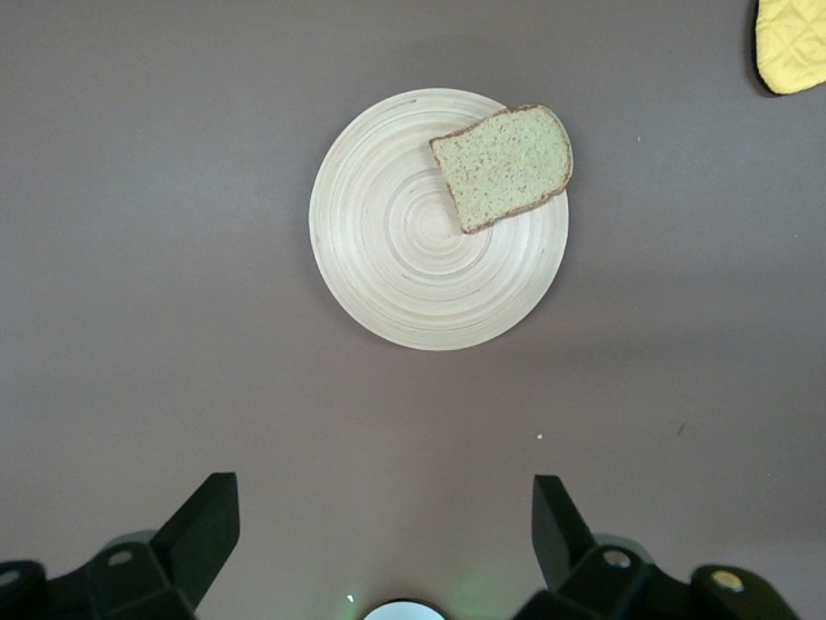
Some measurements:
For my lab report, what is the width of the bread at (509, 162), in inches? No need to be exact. 6 in.
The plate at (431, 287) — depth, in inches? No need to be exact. 25 in.
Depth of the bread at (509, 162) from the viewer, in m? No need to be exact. 0.56 m.
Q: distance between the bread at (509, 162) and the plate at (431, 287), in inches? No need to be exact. 7 in.
